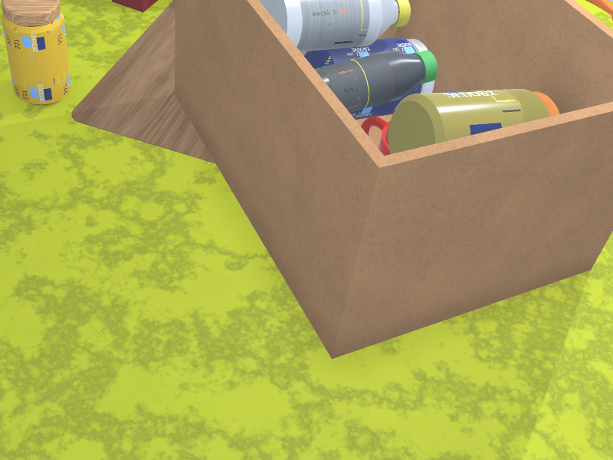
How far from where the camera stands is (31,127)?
2.796 feet

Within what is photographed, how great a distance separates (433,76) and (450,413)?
314 mm

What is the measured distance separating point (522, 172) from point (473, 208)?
4.6 centimetres

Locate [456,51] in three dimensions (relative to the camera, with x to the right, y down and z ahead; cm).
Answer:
(17.1, -20.3, 89.9)

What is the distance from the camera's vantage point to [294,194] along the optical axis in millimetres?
672

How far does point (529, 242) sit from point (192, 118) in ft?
1.297

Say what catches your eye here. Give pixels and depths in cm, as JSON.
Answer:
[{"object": "jar", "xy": [37, 50], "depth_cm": 82.4}, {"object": "bottle", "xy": [336, 21], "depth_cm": 72.0}]

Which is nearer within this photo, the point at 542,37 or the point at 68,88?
the point at 542,37

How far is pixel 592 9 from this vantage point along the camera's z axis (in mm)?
1201

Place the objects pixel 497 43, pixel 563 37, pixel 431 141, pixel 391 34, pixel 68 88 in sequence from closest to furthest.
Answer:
pixel 431 141, pixel 563 37, pixel 497 43, pixel 68 88, pixel 391 34

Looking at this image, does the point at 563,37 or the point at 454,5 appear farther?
the point at 454,5

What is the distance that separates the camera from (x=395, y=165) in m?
0.537

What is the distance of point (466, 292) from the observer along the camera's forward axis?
2.339 feet

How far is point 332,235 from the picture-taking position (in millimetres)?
623

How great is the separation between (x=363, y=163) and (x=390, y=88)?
0.200m

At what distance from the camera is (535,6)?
76.9 cm

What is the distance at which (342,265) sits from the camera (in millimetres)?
621

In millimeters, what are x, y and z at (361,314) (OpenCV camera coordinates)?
(45, 70, 656)
